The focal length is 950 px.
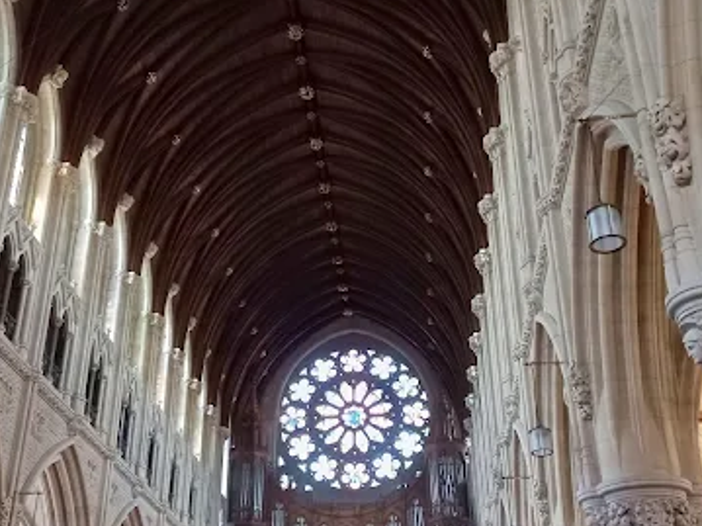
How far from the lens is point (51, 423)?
56.2ft

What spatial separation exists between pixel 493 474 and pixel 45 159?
12254 millimetres

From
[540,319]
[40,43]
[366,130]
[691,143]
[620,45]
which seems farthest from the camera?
[366,130]

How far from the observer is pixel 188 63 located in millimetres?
23687

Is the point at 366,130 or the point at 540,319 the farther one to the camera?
the point at 366,130

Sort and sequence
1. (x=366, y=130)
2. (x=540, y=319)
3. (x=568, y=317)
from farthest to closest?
(x=366, y=130) > (x=540, y=319) > (x=568, y=317)

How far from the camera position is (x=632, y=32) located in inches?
303

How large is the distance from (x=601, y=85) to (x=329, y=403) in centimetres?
2728

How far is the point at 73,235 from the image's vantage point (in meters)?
19.6

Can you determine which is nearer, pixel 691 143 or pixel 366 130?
pixel 691 143

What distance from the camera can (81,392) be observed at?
1869cm

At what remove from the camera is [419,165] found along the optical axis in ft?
88.5

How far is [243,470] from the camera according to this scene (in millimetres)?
32873

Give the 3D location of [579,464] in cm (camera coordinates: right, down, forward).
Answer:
(251, 222, 1041)

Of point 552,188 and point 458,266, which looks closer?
point 552,188

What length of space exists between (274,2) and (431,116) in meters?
4.85

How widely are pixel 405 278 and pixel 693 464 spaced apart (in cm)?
2267

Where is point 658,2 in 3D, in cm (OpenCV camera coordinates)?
(221, -187, 710)

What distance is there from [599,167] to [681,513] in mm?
3586

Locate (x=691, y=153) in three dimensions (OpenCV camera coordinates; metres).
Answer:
(2.27, -0.72, 6.50)

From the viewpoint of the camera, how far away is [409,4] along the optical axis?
2213 cm

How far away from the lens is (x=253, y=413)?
34.5 metres

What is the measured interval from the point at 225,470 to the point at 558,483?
21126mm
